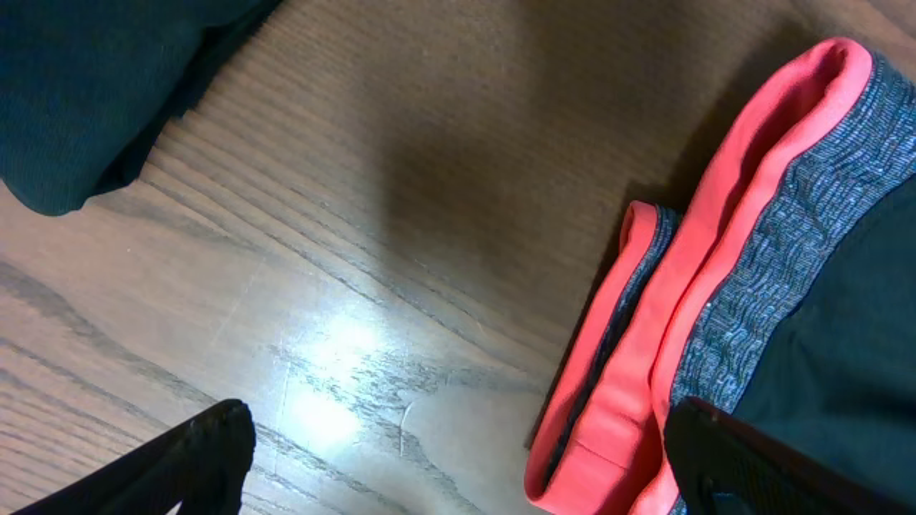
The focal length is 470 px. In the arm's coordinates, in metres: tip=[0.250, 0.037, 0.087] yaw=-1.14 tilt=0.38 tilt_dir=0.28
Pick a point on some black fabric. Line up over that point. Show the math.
Black fabric: pixel (109, 62)
Where the gripper would land: (444, 318)
Offset right in the image ≈ -0.106 m
Offset up in the image ≈ 0.090 m
Image right, in the arm's axes = (cos(yaw), sin(yaw)) = (cos(-1.14), sin(-1.14)) = (0.418, -0.909)
Image up, in the arm's axes = (-sin(yaw), cos(yaw)) = (0.909, 0.418)
Move = offset right × image right + offset up × image up = -0.106 × (0.418, -0.909) + 0.090 × (0.909, 0.418) = (0.038, 0.134) m
New position = tip + move = (0.250, 0.037) + (0.038, 0.134) = (0.288, 0.171) m
Length of the move = √(0.038² + 0.134²) = 0.139 m
Lined up before the move (within 0.02 m)? 0.139 ≥ 0.02, so no
